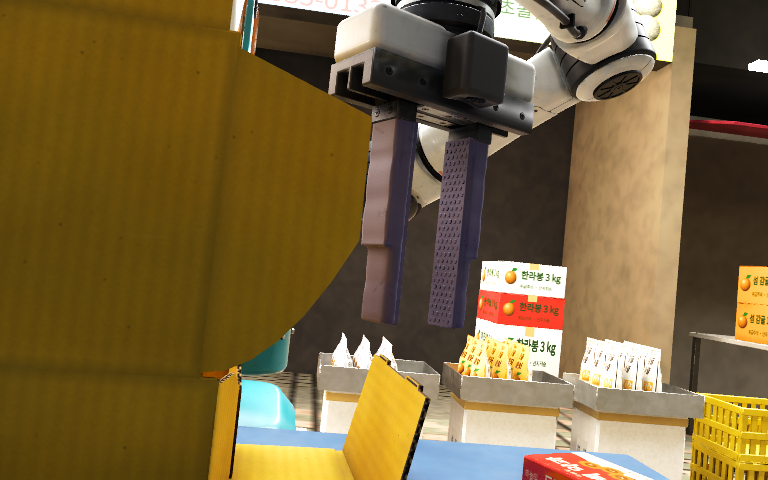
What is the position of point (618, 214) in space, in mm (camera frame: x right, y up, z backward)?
(1752, 191, -4800)

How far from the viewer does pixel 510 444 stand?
2.776 meters

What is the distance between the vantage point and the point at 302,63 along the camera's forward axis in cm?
559.5

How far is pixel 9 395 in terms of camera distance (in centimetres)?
27.5

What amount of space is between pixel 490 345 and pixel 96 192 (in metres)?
2.840

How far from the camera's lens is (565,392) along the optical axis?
2761mm

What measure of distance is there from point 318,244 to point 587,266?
17.151 feet

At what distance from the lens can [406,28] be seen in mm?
358

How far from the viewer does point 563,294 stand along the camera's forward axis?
10.731 ft

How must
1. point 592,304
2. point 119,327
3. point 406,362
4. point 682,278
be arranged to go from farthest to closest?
point 682,278 → point 592,304 → point 406,362 → point 119,327

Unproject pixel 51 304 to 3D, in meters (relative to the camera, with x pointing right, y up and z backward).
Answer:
(-0.145, -0.028, -0.279)

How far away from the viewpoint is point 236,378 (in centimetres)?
35.2

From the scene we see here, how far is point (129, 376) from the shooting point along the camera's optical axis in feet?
0.934

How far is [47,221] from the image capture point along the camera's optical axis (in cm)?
28.0

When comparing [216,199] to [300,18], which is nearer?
[216,199]

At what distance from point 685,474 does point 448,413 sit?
153.1 cm

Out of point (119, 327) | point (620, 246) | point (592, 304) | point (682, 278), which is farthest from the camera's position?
point (682, 278)

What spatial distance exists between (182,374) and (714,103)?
5.925 metres

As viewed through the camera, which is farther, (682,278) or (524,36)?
(682,278)

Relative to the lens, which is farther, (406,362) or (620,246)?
(620,246)

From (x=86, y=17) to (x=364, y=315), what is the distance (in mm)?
210

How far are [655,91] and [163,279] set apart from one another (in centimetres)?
472.4

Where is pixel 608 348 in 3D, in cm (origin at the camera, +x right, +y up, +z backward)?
(108.8, -52.6, -311.2)
